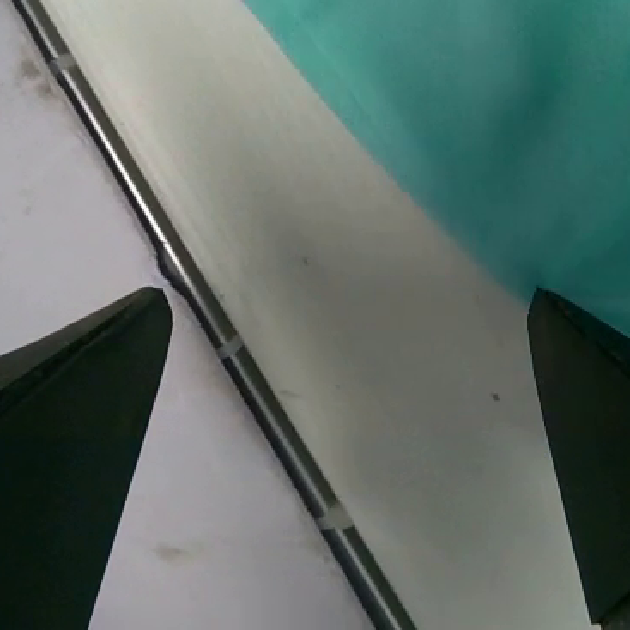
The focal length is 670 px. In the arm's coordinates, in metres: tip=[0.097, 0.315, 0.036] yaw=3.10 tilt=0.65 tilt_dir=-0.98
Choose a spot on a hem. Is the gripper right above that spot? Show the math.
Hem: pixel (342, 48)
Where the gripper would land: (387, 266)
Offset right in the image ≈ -0.011 m
Offset up in the image ≈ 0.053 m
Image right, in the arm's axes = (cos(yaw), sin(yaw)) = (cos(3.10), sin(3.10)) = (-0.999, 0.042)
Image up, in the arm's axes = (-sin(yaw), cos(yaw)) = (-0.042, -0.999)
Move = offset right × image right + offset up × image up = -0.011 × (-0.999, 0.042) + 0.053 × (-0.042, -0.999) = (0.009, -0.053) m
Goal = tip + move = (0.097, 0.315) + (0.009, -0.053) = (0.106, 0.262) m
Distance to move = √(0.009² + (-0.053)²) = 0.054 m
Lined up (within 0.02 m)? 0.054 ≥ 0.02, so no
